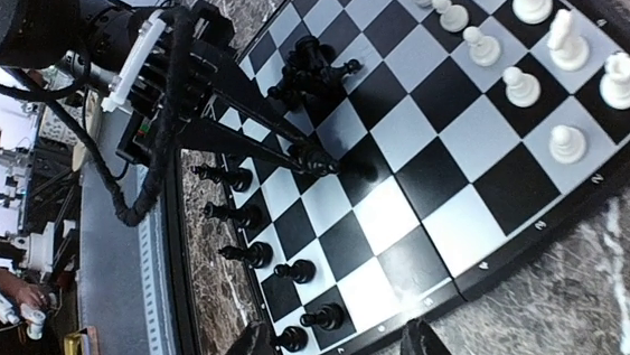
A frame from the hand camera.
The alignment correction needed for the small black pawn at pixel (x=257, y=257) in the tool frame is 5.4 centimeters left and 9.1 centimeters down.
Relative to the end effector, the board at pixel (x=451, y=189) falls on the right.
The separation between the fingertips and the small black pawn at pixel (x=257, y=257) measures 16.8 centimeters.
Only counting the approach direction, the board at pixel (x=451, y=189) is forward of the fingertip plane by 9.1 centimeters.
